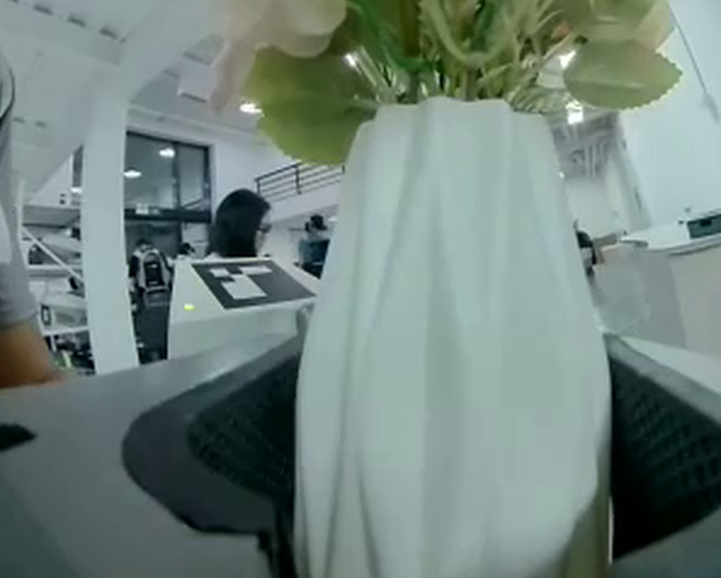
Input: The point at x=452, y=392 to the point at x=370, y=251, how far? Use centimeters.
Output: The distance is about 3.7 cm.
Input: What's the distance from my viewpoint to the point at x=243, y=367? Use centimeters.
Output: Looks like 9.2 cm.
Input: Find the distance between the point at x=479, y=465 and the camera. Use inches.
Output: Roughly 3.2 in from the viewpoint.
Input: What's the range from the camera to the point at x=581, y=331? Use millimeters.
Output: 80 mm, roughly.
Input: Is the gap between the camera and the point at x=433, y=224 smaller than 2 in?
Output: No
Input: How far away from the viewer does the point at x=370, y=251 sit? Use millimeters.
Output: Somewhere near 89 mm.
